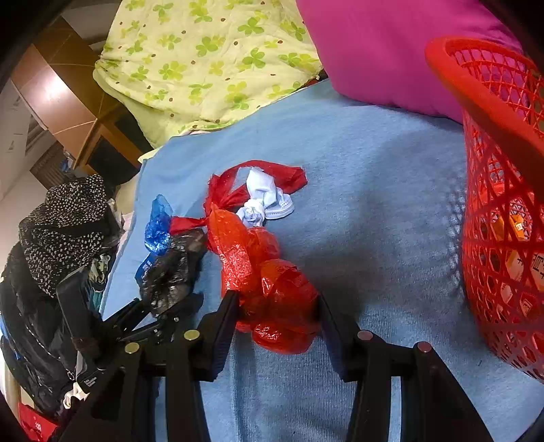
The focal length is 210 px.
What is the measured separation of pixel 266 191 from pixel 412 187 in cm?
14.7

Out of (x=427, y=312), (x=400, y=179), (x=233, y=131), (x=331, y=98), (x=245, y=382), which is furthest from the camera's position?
(x=233, y=131)

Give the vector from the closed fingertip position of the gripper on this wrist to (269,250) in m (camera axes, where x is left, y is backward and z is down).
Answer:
(0.005, -0.008, -0.030)

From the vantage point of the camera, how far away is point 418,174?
6.67 inches

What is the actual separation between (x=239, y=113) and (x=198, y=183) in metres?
0.400

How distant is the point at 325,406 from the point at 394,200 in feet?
0.603

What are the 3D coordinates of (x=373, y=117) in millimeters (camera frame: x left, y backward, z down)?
(-141, -239, -175)

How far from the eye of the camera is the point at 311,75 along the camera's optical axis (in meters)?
0.554

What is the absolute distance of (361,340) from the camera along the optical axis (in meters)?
0.073

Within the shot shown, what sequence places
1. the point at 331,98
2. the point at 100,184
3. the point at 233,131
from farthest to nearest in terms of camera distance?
1. the point at 100,184
2. the point at 233,131
3. the point at 331,98

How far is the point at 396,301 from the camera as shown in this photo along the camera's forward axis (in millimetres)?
128

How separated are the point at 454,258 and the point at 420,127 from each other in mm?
184

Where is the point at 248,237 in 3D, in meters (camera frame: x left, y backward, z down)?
(0.018, -0.136, -0.002)

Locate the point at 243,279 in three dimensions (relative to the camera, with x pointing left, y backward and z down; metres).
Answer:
(0.019, -0.121, 0.023)

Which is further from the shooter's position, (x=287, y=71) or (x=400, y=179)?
(x=287, y=71)

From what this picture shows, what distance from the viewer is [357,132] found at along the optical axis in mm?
240

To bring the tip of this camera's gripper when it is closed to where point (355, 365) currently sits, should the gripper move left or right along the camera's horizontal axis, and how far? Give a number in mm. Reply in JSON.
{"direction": "right", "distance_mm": 29}

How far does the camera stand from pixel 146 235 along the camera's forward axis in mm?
287

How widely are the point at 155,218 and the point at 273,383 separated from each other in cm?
28.2

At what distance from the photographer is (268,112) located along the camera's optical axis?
0.470 m

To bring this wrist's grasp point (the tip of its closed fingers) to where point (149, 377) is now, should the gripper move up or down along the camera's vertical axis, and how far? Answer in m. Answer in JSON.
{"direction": "down", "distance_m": 0.019}

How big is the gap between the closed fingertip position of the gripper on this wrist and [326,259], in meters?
0.066

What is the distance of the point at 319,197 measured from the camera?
216mm

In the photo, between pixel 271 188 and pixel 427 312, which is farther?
pixel 271 188

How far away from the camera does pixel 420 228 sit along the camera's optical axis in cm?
14.5

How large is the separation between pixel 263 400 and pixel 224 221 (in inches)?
5.67

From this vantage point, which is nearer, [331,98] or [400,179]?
[400,179]
